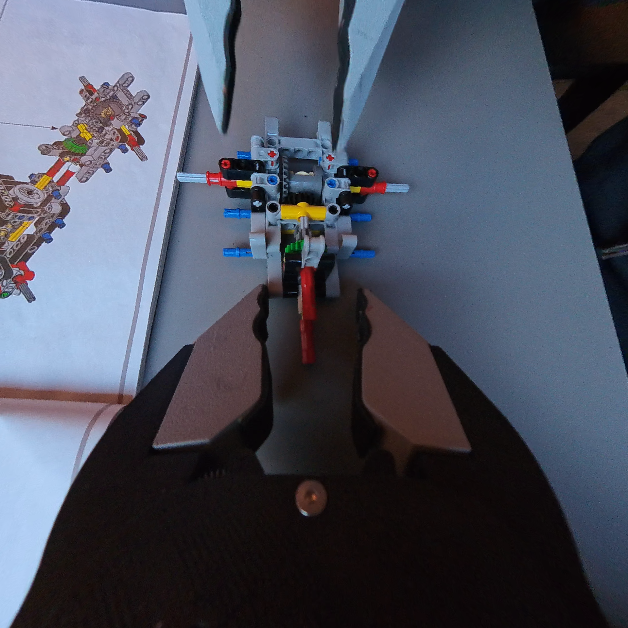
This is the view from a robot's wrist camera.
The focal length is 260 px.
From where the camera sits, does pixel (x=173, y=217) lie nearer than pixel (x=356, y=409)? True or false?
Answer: false
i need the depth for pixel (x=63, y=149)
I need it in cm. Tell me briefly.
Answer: Roughly 16 cm from the viewpoint.
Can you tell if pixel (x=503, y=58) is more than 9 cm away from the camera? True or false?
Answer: true
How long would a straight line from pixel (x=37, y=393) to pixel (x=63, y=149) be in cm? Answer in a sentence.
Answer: They're about 14 cm apart.
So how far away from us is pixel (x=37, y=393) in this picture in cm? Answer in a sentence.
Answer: I'd say 13 cm.
